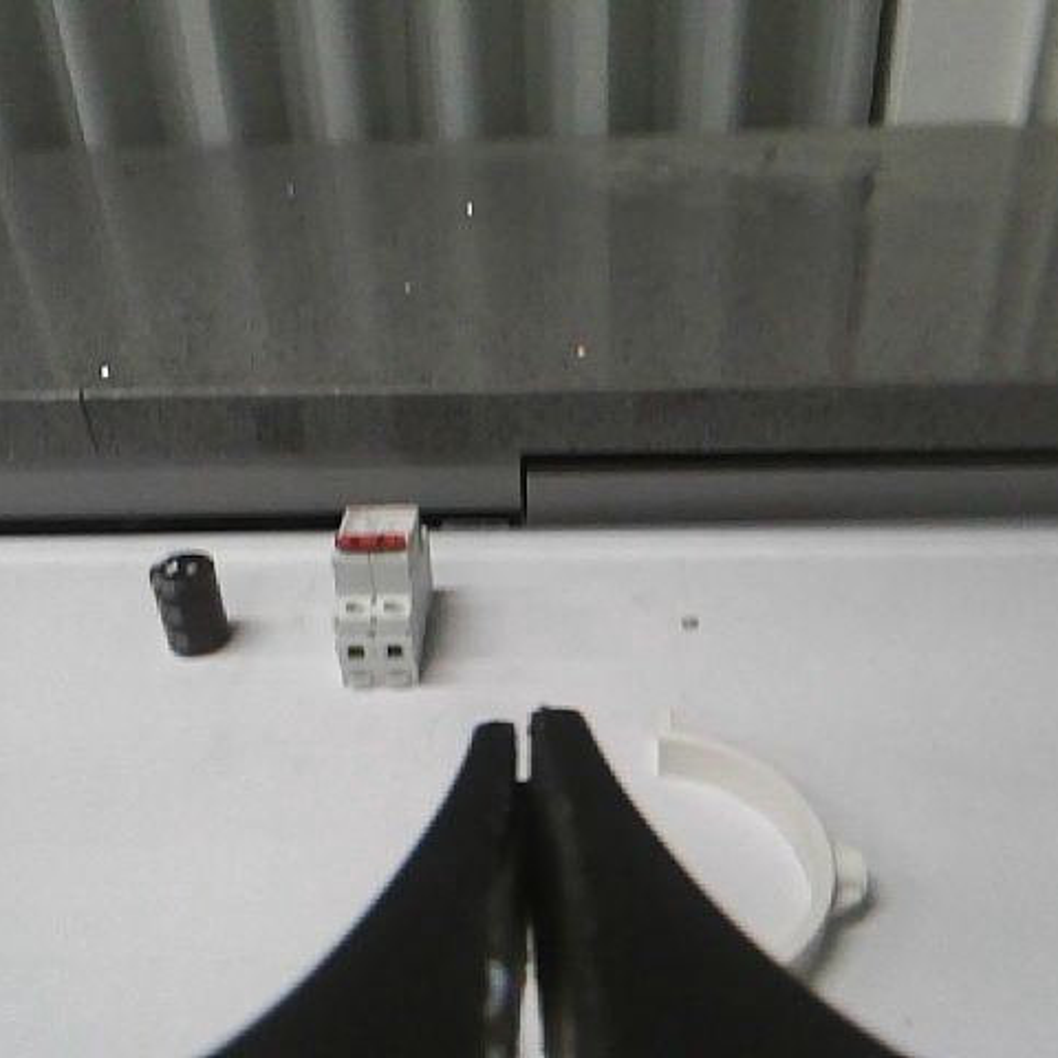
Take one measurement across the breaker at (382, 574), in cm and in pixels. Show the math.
Physical size ≈ 8.3 cm
Edges: (382, 505), (382, 684)
Size in pixels = 684 - 505 = 179 px
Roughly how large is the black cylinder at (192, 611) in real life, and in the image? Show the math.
Physical size ≈ 5.1 cm
Edges: (177, 553), (203, 653)
Size in pixels = √((203 - 177)² + (653 - 553)²) = 103 px
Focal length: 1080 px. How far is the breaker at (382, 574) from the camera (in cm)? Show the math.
Depth = focal length × physical size / size in pixels = 1080 × 8.3 / 179 = 50.1 cm
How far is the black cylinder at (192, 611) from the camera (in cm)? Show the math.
Depth = focal length × physical size / size in pixels = 1080 × 5.1 / 103 = 53.5 cm
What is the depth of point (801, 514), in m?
0.61
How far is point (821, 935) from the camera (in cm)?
36.9
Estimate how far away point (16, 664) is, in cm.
53.3
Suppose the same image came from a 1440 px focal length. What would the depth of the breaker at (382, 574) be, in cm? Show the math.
Depth = focal length × physical size / size in pixels = 1440 × 8.3 / 179 = 66.8 cm
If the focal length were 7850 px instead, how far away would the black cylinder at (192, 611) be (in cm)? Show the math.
Depth = focal length × physical size / size in pixels = 7850 × 5.1 / 103 = 388.7 cm
